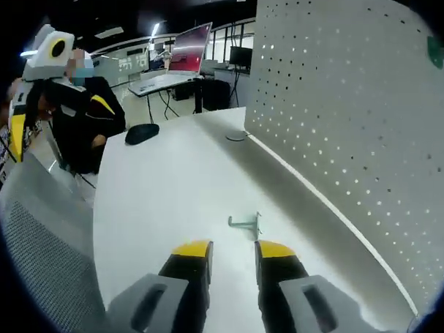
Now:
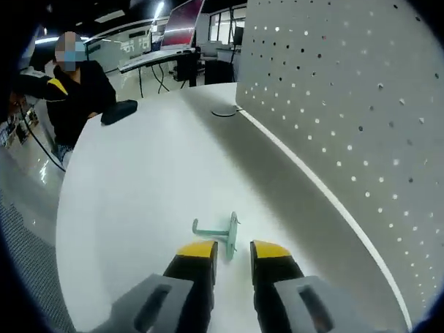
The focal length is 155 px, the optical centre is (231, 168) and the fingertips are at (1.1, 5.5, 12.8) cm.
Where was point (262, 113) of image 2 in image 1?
[267, 138]
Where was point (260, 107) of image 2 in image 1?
[265, 134]
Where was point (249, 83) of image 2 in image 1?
[257, 113]
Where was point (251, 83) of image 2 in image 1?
[258, 114]
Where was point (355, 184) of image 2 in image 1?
[350, 196]
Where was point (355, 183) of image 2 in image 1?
[350, 195]
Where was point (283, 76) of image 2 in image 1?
[285, 102]
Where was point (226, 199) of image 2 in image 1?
[247, 204]
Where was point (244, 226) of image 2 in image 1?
[264, 220]
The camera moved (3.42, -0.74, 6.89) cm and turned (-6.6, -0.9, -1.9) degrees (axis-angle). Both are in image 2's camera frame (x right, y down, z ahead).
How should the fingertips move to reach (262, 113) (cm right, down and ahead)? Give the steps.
In image 1: (267, 138)
Lens distortion: small
With the camera's turn undone = (267, 138) rotated by (6.6, 0.9, 1.9) degrees = (272, 120)
Disparity in x = 272 - 262 = 10 px
Pixels from centre = 272 - 231 = 41 px
Depth = (focal length * move right - pixels from centre * move ahead) / disparity = (155 * 3.42 - 41 * 6.89) / 10 = (530.1 - 282.49) / 10 = 247.61 / 10 = 24.8 cm
Right of the camera: about 5.2 cm
Down from the camera: about -9.4 cm
From the fingertips = (right, down, depth) - fingertips = (5.2, -9.4, 24.8) - (1.1, 5.5, 12.8) = (4.1, -14.9, 12.0) cm
Between the fingers? no
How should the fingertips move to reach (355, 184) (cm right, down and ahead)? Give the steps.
In image 1: (350, 196)
Lens distortion: too large to triangulate
Depth by eye: about 13.3 cm
Right of the camera: about 14.0 cm
Down from the camera: about 1.7 cm
From the fingertips = (right, down, depth) - fingertips = (14.0, 1.7, 13.3) - (1.1, 5.5, 12.8) = (12.9, -3.8, 0.5) cm
Between the fingers? no
